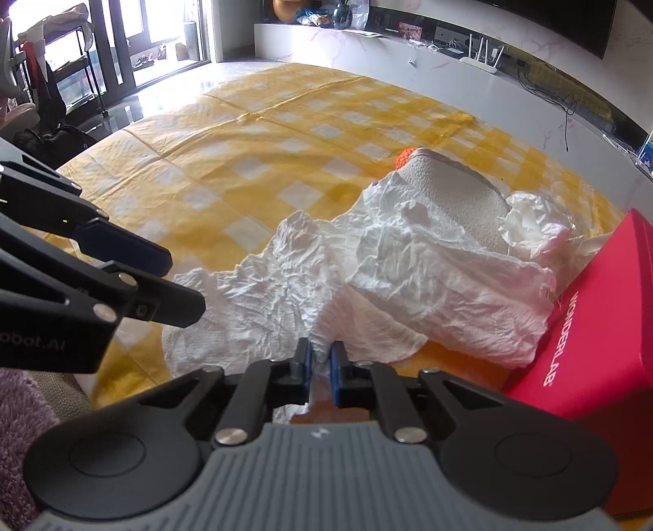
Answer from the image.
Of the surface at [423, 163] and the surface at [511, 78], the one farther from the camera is the surface at [511, 78].
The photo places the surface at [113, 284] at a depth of 8.1 cm.
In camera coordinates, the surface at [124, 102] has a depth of 149.7 cm.
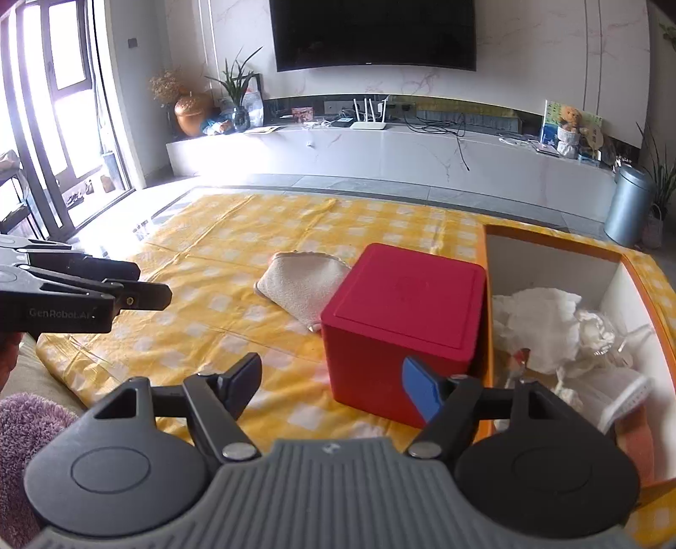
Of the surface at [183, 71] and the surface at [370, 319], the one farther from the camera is the surface at [183, 71].
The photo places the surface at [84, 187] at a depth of 237.0 cm.
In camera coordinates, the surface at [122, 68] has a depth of 157.1 cm.
